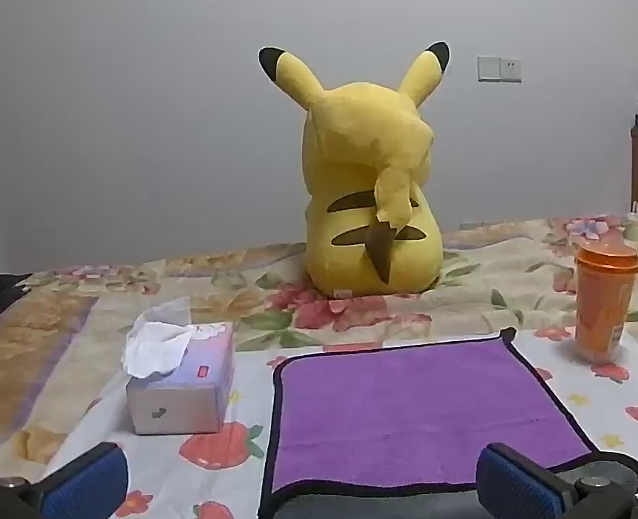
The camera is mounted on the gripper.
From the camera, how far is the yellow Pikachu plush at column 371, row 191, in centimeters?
Estimated at 86.5 cm.
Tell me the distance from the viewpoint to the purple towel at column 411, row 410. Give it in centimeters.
Approximately 51.3 cm.
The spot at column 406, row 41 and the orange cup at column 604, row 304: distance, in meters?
Around 1.441 m, point to point.
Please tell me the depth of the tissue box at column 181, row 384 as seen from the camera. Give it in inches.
Close to 19.1 in.
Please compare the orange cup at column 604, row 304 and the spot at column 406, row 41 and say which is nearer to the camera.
The orange cup at column 604, row 304, it seems.
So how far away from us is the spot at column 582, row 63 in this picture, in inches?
I'd say 70.4 in.
